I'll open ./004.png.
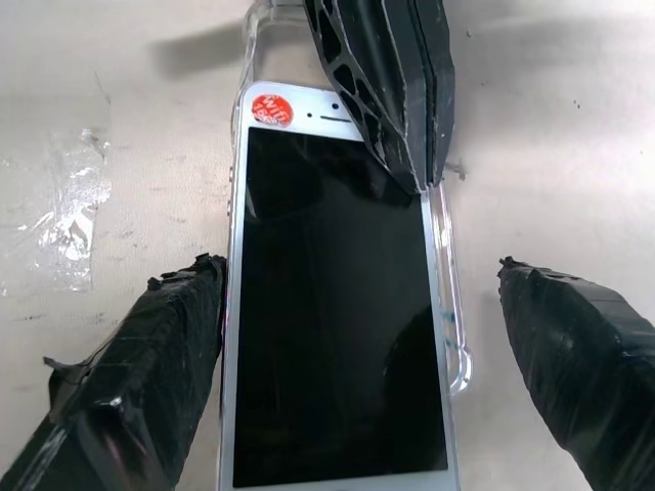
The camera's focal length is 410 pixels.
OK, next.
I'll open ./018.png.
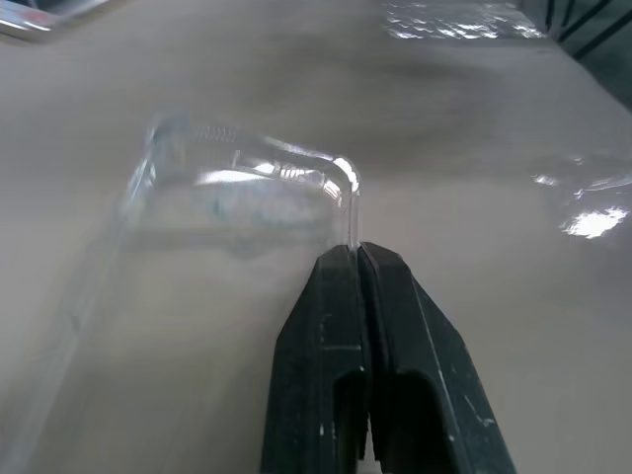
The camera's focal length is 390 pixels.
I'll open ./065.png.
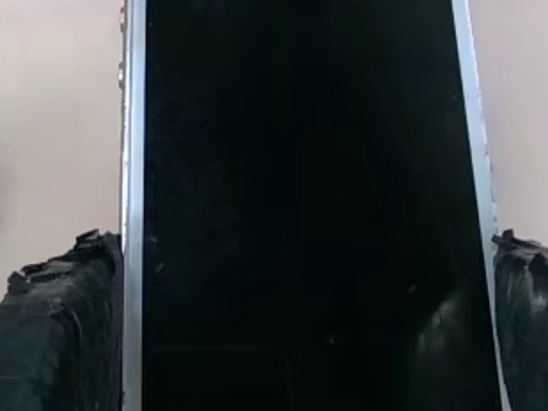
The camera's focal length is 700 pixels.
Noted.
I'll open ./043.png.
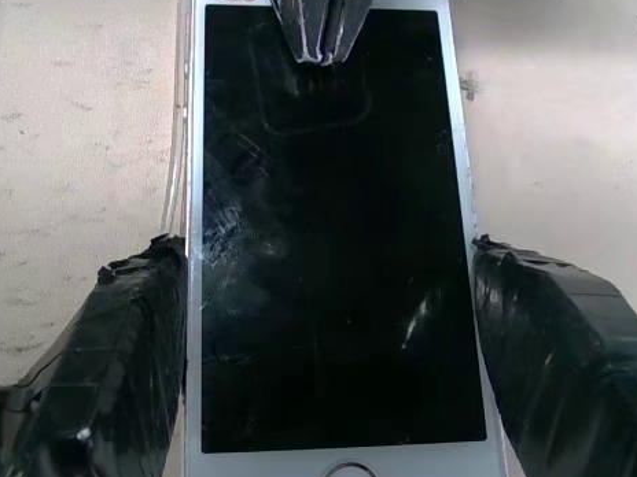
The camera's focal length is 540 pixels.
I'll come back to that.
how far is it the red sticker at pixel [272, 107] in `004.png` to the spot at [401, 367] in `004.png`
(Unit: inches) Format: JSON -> {"value_in": 3.2}
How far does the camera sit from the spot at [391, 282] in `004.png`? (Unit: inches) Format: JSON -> {"value_in": 4.2}
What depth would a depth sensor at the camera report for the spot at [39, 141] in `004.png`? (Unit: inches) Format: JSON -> {"value_in": 4.3}
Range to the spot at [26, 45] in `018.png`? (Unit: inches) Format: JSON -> {"value_in": 6.7}
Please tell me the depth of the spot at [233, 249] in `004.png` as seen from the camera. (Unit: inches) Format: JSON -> {"value_in": 4.0}
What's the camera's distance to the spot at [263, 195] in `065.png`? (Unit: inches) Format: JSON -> {"value_in": 4.1}
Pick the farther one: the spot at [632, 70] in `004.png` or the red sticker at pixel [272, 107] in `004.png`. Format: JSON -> {"value": "spot at [632, 70] in `004.png`"}
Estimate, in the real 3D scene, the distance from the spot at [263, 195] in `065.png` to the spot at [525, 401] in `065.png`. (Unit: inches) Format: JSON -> {"value_in": 1.8}
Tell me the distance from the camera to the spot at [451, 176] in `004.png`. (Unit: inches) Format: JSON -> {"value_in": 4.9}
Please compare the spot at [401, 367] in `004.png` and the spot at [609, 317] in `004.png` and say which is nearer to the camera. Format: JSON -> {"value": "spot at [609, 317] in `004.png`"}
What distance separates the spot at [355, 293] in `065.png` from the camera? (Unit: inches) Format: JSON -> {"value_in": 3.9}
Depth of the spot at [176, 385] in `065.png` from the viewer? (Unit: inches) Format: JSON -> {"value_in": 3.7}
